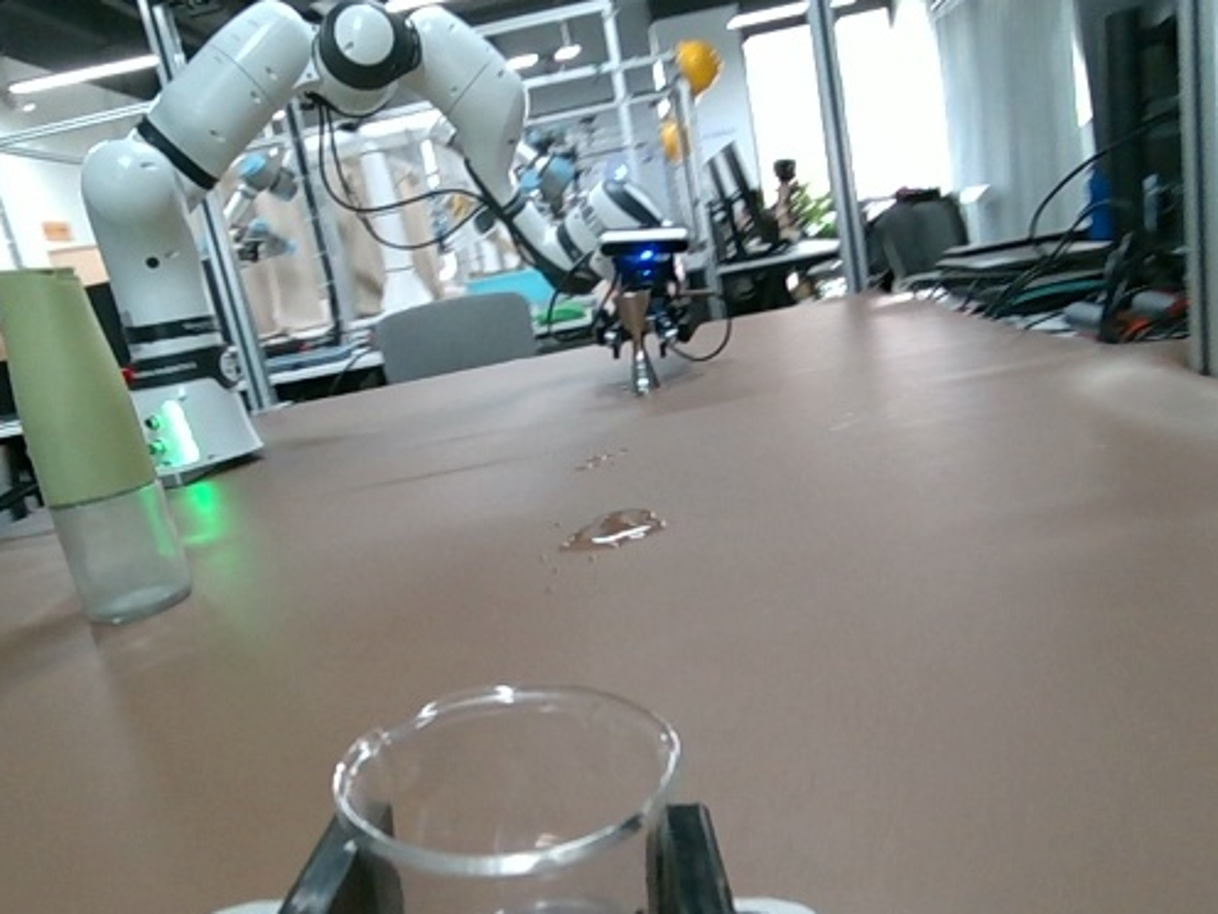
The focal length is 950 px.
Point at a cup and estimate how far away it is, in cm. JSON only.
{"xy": [502, 814], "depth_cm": 16.6}
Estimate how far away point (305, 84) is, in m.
1.169
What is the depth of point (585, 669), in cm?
42.5
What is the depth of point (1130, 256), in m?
0.984
